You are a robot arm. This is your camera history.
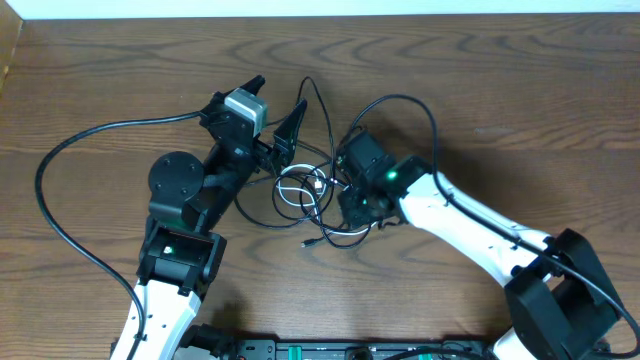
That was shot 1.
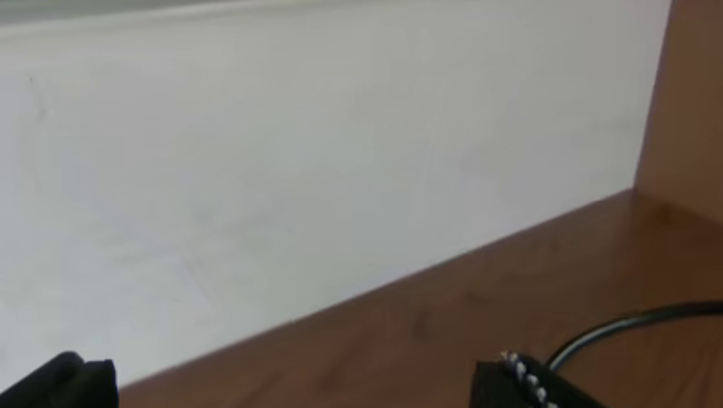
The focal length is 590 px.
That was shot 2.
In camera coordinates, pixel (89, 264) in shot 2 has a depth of 50.1 centimeters.
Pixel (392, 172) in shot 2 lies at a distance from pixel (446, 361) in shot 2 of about 21.6 centimeters.
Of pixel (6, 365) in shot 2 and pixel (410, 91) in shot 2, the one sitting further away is pixel (410, 91) in shot 2.
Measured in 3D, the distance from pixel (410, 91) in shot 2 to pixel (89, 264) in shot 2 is 37.8 centimeters.
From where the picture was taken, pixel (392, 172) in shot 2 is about 68.6 centimeters away.
